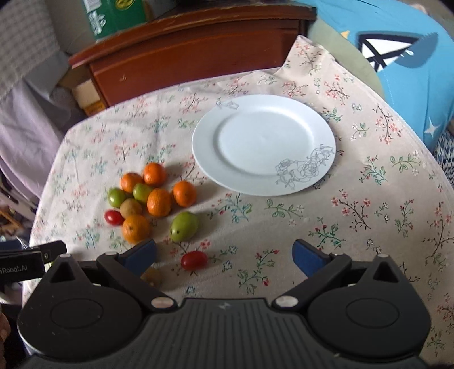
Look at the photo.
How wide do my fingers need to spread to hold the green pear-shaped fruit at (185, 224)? 2.9cm
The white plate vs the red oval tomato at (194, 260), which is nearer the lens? the red oval tomato
